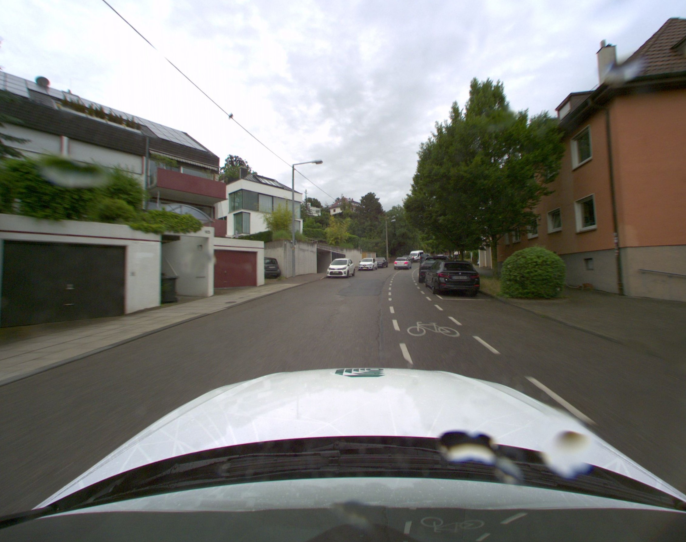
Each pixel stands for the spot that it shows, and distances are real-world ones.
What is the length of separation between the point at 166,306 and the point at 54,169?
4.69 m

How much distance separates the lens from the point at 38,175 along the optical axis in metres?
7.90

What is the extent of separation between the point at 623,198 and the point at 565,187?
383 centimetres

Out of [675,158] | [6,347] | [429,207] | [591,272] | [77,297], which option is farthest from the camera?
[429,207]

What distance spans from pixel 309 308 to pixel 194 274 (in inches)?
290

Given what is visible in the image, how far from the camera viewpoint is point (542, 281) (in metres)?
10.2

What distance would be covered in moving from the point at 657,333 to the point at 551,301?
433cm

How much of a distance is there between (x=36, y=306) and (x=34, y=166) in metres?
3.61

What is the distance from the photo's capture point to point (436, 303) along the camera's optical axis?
1007cm

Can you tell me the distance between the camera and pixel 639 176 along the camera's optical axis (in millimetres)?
10076

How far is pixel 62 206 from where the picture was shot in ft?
27.0

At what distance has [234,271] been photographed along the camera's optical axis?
17049mm

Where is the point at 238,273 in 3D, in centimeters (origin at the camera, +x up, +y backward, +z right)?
(-10, -1726, -596)

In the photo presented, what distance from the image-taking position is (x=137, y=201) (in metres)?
11.1

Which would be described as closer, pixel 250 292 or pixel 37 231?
pixel 37 231

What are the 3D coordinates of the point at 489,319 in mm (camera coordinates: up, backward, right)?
(-1204, -7377, 3712)

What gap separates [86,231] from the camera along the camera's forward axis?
28.6 ft

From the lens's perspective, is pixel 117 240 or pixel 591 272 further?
pixel 591 272

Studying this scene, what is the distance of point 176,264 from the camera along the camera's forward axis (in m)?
15.1

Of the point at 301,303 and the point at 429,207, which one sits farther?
the point at 429,207

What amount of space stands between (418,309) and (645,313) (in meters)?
5.74

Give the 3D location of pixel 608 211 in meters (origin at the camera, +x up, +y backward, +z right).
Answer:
(2.27, -10.93, 10.31)

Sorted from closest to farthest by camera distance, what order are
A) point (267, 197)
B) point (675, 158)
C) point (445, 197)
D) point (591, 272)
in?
point (675, 158) → point (591, 272) → point (445, 197) → point (267, 197)
